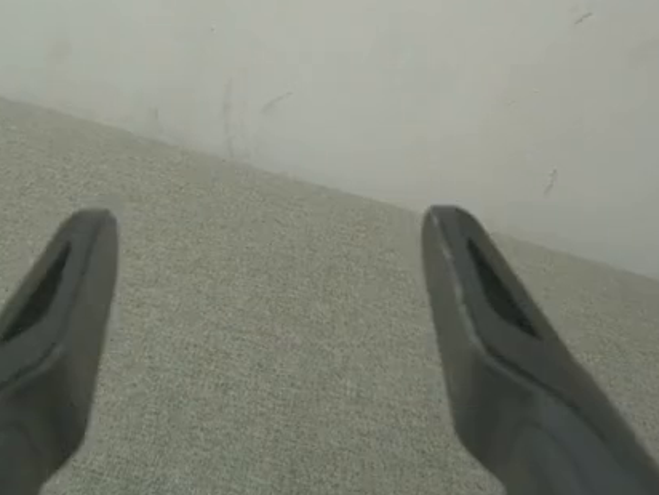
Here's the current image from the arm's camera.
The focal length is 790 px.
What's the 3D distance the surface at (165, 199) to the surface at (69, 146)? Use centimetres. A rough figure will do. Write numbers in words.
eight centimetres
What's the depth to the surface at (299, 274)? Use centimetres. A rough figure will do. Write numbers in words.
thirty-nine centimetres
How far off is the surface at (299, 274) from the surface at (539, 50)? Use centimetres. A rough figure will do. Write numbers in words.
twenty-nine centimetres
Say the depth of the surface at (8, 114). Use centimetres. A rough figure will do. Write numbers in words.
forty-six centimetres
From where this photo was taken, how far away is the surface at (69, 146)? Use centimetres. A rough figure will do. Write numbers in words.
forty-five centimetres
